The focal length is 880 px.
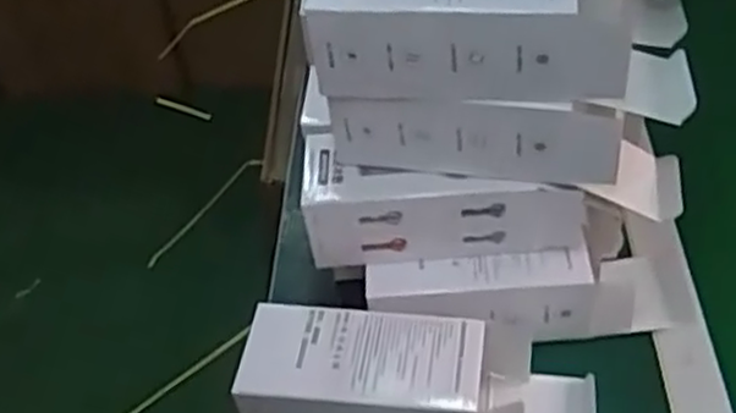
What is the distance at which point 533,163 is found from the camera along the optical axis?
0.578 metres

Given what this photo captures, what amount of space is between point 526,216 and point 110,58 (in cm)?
159.9

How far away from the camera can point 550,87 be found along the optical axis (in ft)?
1.744

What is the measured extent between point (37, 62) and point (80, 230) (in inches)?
20.34

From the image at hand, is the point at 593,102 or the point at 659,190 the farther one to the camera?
the point at 659,190

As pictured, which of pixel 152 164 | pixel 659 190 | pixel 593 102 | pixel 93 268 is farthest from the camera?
pixel 152 164

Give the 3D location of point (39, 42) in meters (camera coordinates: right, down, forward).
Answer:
(-0.751, -0.378, 2.015)

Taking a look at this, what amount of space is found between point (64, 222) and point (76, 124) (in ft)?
1.230

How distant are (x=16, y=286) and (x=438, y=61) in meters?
1.386

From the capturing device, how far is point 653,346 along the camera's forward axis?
2.146ft

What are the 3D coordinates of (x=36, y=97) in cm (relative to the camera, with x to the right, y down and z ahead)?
(-80.3, -26.7, 214.3)

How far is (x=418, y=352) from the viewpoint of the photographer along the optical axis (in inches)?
23.89

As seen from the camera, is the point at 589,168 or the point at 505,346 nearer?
the point at 589,168

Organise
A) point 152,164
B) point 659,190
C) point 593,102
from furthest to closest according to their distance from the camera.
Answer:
point 152,164 > point 659,190 > point 593,102

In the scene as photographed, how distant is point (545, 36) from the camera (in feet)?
1.643

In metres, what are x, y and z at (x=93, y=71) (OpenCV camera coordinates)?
(-0.635, -0.315, 2.040)

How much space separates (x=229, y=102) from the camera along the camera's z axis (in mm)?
2013

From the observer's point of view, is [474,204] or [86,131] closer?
[474,204]

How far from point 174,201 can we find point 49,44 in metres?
0.488

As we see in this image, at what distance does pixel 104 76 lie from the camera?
80.25 inches

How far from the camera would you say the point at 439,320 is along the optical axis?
2.035ft

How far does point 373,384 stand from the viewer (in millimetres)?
587

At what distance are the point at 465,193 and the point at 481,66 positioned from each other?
0.346 feet
